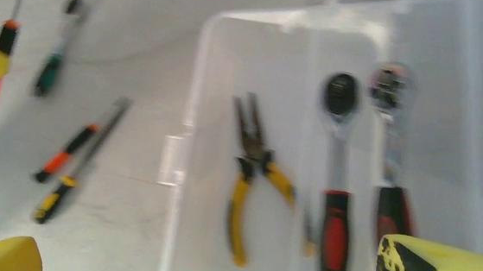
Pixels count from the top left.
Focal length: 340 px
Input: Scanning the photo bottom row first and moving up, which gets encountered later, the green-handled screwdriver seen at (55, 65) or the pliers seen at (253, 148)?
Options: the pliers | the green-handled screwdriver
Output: the green-handled screwdriver
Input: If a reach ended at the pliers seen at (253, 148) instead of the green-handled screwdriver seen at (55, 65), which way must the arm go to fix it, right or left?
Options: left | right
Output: left
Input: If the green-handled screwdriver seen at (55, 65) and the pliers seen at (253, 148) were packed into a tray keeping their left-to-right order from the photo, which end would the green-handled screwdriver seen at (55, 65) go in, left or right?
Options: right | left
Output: left
